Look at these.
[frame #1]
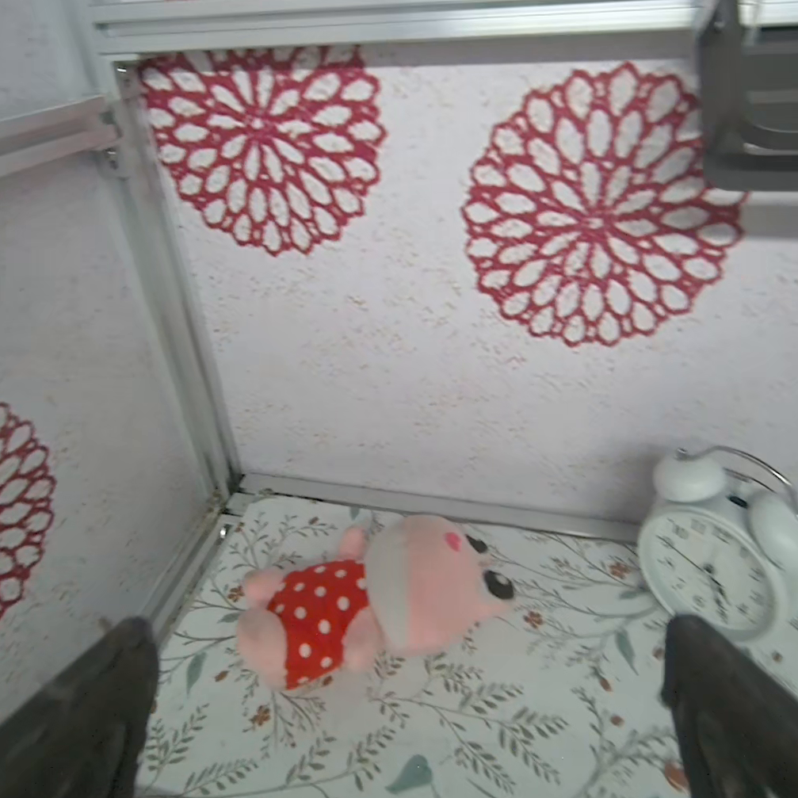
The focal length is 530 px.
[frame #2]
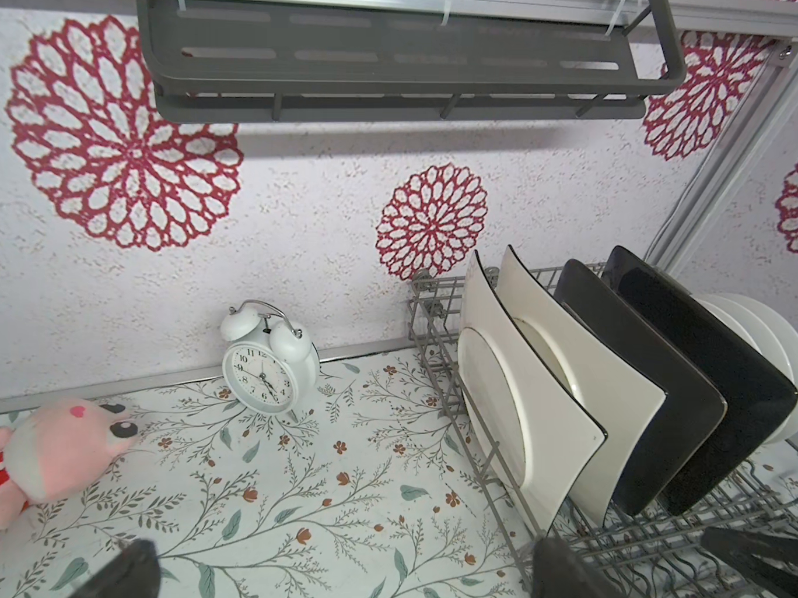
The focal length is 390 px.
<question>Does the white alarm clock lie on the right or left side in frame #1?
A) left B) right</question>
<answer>B) right</answer>
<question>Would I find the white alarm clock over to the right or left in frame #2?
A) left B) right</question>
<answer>A) left</answer>
